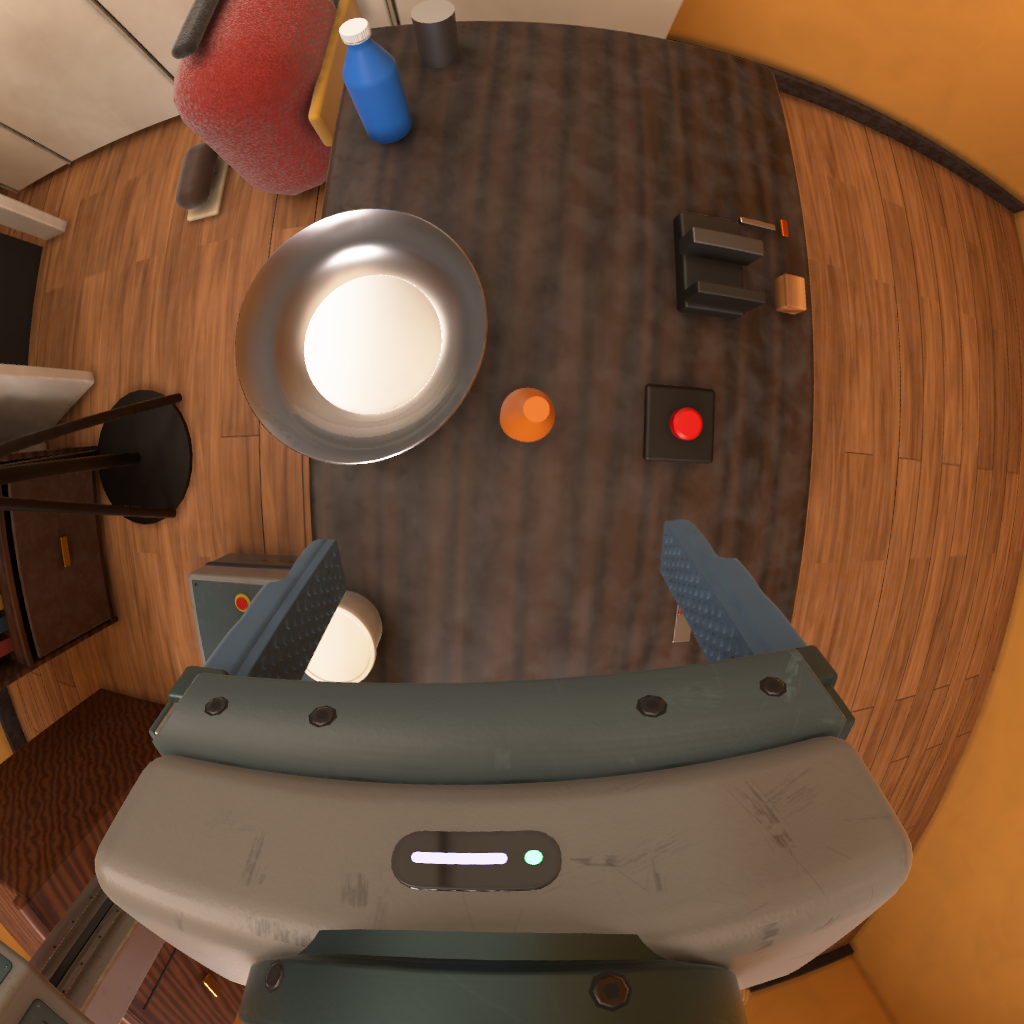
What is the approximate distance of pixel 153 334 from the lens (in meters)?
1.202

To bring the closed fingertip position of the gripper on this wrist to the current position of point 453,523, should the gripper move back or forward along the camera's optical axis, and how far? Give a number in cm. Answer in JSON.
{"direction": "forward", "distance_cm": 45.6}

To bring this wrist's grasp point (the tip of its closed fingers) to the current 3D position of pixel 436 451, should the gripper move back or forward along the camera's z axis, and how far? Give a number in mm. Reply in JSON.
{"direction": "forward", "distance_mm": 441}

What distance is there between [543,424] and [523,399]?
1.10 inches

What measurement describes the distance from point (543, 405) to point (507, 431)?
0.359ft

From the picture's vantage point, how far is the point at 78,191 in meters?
1.072

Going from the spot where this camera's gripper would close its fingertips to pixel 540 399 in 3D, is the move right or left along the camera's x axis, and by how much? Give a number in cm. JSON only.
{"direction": "right", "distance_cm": 2.6}

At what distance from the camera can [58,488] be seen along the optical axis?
1.050 metres

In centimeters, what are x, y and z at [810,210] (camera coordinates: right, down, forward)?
(99.8, -100.8, 119.5)

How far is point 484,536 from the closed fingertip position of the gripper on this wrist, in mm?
462

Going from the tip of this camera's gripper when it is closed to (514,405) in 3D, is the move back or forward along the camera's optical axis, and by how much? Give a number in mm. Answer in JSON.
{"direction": "forward", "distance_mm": 252}

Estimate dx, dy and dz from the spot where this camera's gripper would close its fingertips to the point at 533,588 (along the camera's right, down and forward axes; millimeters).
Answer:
(32, 86, 473)

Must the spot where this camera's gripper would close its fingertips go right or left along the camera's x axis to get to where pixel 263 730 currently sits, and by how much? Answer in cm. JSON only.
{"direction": "left", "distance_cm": 3.5}

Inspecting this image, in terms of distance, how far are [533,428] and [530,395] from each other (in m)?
0.029

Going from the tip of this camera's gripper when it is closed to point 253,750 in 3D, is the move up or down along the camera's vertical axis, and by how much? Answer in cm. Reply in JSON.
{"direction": "down", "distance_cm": 2.1}

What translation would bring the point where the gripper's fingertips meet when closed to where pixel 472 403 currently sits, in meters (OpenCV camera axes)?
(-0.045, -0.150, 0.433)

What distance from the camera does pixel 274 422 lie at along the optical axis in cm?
51.8

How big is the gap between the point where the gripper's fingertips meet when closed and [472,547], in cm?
46.6

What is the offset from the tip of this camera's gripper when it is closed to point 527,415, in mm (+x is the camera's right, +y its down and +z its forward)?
(16, -88, 201)

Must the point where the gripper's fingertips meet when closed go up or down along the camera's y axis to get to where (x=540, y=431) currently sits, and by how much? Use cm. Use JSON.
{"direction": "up", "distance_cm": 8.7}
